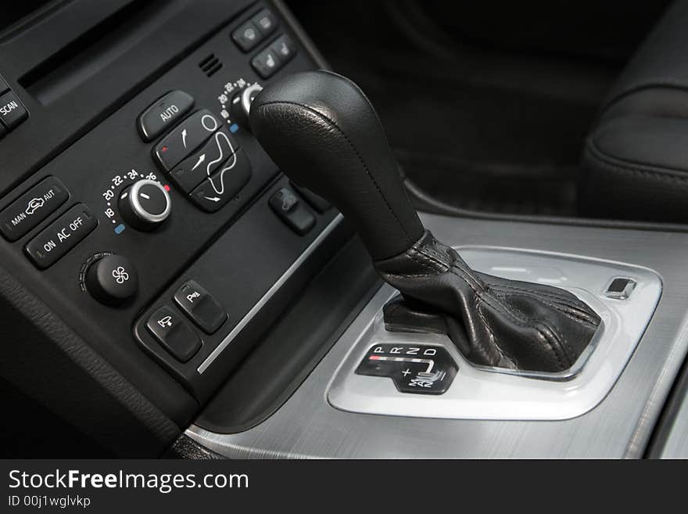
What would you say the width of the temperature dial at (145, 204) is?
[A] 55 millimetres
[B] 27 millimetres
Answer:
[B] 27 millimetres
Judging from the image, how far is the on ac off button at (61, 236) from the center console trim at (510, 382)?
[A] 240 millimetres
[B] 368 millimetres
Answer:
[A] 240 millimetres
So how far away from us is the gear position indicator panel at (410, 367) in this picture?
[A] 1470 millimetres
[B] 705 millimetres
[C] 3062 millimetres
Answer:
[B] 705 millimetres
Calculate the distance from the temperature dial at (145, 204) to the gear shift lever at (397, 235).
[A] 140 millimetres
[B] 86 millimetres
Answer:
[A] 140 millimetres
